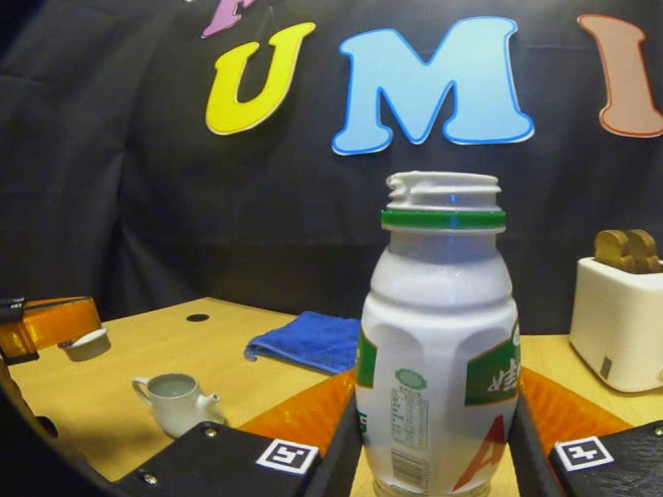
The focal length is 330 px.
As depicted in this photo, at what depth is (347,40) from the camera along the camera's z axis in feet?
1.780

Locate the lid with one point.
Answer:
[87, 344]

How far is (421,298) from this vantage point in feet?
0.272

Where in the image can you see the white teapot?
[176, 402]

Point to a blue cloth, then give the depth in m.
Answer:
(304, 341), 0.501 m

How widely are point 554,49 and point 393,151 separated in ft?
1.243

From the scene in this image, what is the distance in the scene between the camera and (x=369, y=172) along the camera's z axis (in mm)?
550

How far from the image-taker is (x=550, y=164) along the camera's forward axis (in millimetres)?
407

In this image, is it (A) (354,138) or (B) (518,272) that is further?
(A) (354,138)

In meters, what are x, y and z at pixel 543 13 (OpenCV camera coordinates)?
(0.359, -0.526, 0.357)

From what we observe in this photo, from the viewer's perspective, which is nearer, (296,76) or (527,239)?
(527,239)

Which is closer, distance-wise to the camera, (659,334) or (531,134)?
(659,334)

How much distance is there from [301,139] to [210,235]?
1.155 ft

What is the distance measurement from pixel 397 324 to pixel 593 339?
39.8 cm

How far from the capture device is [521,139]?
0.419m

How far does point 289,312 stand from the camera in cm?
69.9

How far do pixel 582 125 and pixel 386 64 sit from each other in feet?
1.243

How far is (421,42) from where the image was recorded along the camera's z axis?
476 millimetres

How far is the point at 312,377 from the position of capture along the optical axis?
0.433m

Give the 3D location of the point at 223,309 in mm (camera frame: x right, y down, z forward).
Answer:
(-276, 169, 760)
